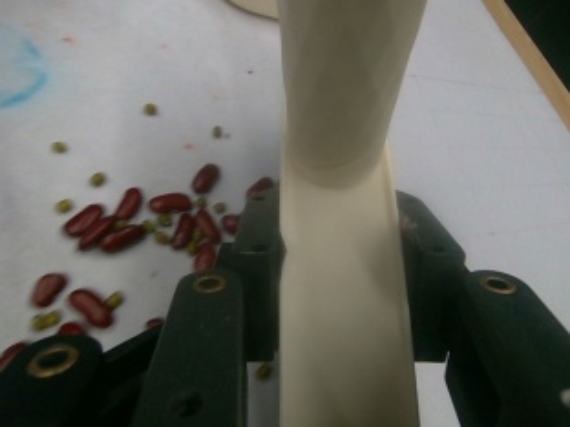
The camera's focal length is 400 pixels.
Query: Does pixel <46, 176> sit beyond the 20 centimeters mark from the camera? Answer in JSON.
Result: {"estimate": false}
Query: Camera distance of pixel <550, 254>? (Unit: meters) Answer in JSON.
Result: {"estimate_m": 0.232}
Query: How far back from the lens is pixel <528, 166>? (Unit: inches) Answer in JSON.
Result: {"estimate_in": 10.6}
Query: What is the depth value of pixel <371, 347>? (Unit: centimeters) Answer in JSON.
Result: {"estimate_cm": 7.5}
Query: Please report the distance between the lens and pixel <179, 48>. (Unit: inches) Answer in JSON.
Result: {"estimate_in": 7.9}
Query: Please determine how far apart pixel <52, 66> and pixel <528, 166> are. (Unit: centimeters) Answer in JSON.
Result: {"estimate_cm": 28.8}
